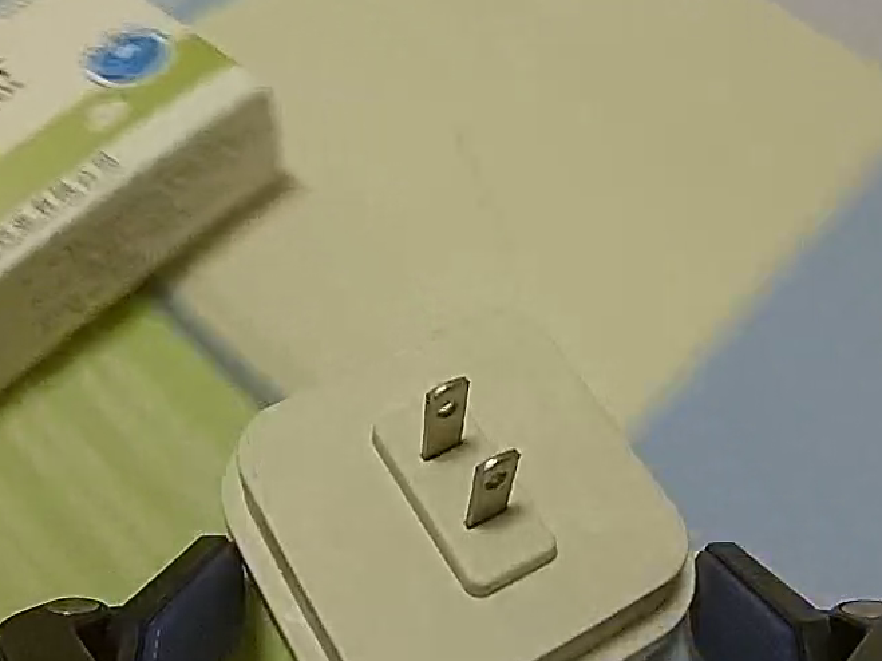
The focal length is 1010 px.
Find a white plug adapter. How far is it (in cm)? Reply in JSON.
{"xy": [461, 545], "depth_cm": 12.5}
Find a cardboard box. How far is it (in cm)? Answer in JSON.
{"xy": [38, 165], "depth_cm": 16.8}
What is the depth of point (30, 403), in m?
0.170
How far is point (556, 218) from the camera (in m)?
0.201
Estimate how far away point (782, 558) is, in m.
0.166
